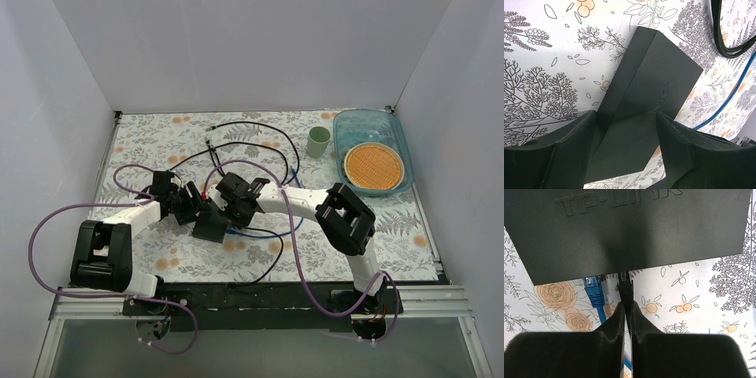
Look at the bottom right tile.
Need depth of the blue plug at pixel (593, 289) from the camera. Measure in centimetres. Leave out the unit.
14

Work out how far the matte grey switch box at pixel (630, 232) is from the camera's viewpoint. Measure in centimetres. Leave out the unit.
10

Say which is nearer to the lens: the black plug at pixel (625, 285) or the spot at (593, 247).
spot at (593, 247)

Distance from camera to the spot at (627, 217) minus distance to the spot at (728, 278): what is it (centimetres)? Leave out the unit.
-4

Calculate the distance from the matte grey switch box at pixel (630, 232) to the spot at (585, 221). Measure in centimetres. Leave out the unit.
3

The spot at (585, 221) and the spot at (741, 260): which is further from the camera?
spot at (741, 260)

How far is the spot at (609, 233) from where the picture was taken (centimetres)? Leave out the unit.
10

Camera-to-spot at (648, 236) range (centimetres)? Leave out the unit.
10

